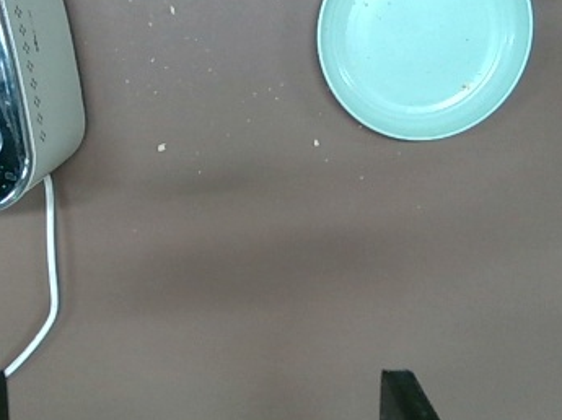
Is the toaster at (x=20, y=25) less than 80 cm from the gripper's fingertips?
yes
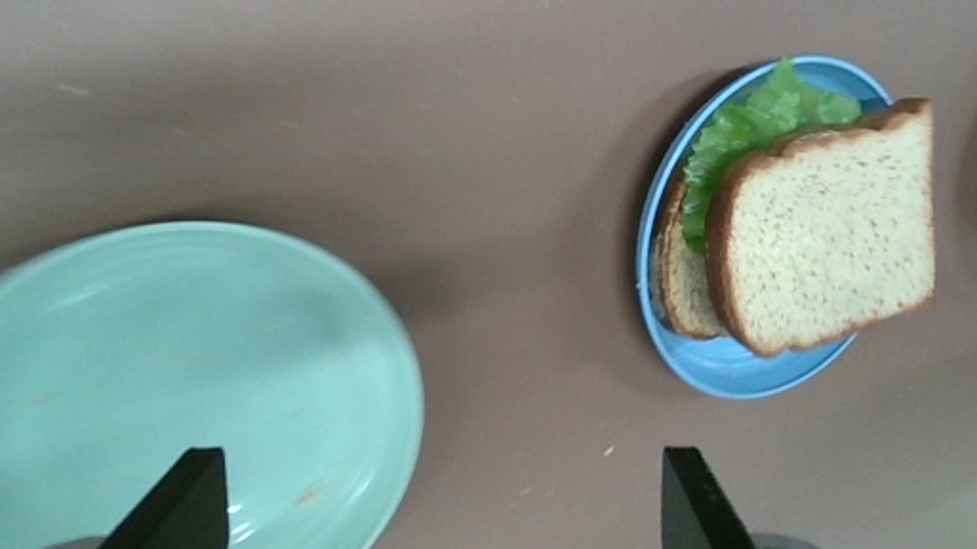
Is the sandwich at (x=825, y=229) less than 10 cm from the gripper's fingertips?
no
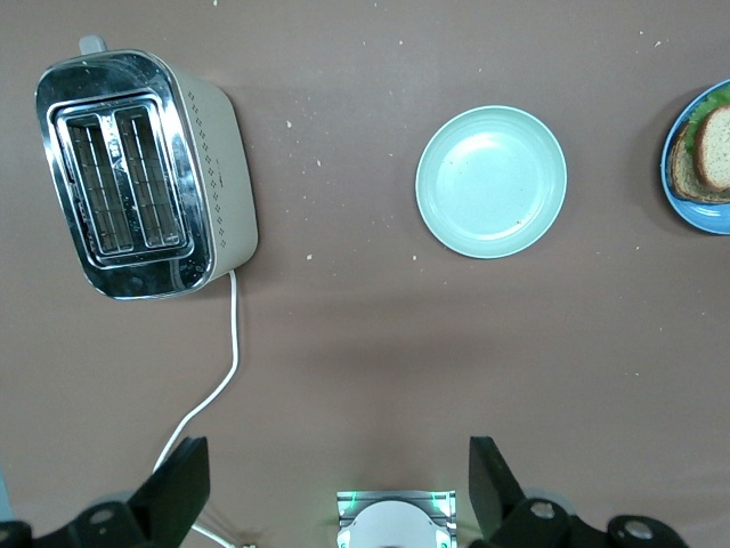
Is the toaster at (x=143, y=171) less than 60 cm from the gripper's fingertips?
yes
